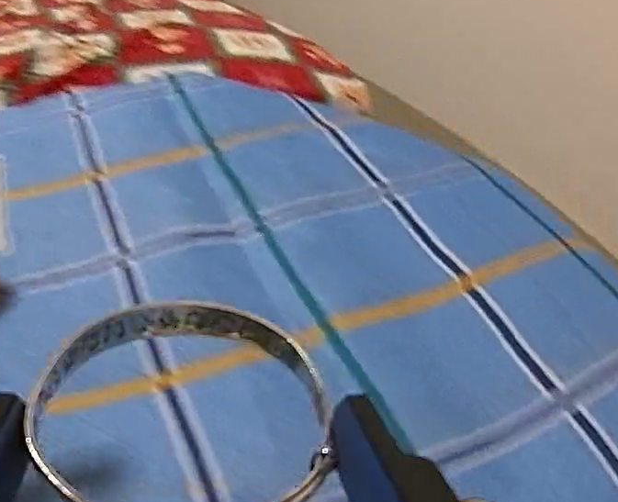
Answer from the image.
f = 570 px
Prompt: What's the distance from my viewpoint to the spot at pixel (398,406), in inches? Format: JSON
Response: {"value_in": 9.0}

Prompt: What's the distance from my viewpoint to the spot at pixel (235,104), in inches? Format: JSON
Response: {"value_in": 15.4}

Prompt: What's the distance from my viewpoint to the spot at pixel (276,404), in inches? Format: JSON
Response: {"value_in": 8.8}

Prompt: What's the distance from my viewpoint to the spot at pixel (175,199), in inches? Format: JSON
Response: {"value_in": 12.4}

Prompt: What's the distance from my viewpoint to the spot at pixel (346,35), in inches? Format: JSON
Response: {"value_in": 66.4}

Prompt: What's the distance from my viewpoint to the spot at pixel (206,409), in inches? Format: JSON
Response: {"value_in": 8.6}

